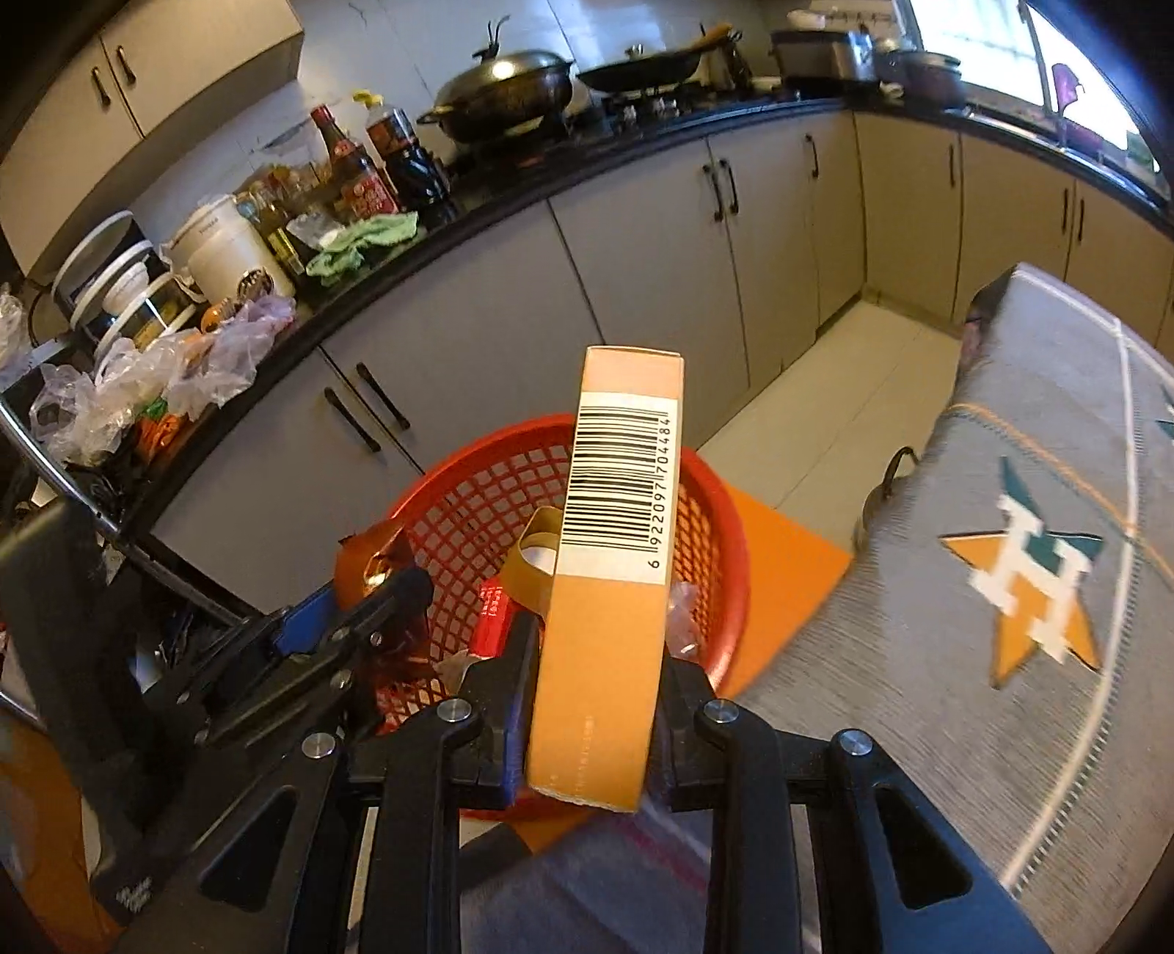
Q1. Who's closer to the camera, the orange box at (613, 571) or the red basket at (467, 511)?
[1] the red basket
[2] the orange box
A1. [2]

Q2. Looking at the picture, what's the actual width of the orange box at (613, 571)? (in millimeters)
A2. 23 mm

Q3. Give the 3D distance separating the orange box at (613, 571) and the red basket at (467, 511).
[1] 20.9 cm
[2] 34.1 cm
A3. [1]

